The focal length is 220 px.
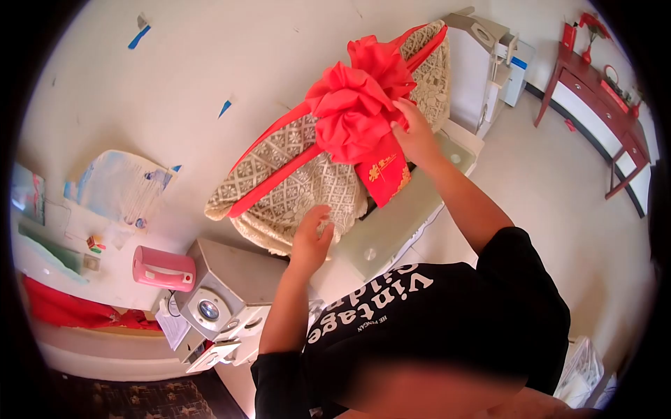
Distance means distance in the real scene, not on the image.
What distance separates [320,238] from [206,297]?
536mm

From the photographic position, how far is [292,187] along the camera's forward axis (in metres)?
0.624

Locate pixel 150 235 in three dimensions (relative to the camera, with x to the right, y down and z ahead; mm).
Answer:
(-695, 79, 566)

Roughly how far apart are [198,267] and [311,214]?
542 millimetres

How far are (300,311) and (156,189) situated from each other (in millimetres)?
597

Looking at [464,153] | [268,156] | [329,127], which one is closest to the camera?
[329,127]

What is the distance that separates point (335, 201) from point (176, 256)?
2.037 ft

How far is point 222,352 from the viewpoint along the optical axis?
0.682 m

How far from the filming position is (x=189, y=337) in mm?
665

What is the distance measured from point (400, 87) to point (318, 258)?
43.4 centimetres

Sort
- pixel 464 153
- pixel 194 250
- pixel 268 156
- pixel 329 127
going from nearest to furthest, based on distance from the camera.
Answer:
pixel 329 127, pixel 268 156, pixel 194 250, pixel 464 153

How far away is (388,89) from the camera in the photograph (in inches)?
17.05

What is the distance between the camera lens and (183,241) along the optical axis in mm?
692

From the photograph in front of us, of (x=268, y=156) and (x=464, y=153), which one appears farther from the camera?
(x=464, y=153)

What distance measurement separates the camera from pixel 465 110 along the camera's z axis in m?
1.117

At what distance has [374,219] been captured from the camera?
959 mm

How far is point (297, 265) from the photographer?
360 mm

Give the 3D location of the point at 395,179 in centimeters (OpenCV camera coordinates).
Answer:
(24.7, -14.7, 87.9)

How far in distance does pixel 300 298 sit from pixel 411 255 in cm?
107.1

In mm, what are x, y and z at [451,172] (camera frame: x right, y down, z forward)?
(197, -71, 330)

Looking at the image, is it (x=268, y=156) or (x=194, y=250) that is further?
(x=194, y=250)

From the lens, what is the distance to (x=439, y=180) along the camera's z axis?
1.121 feet
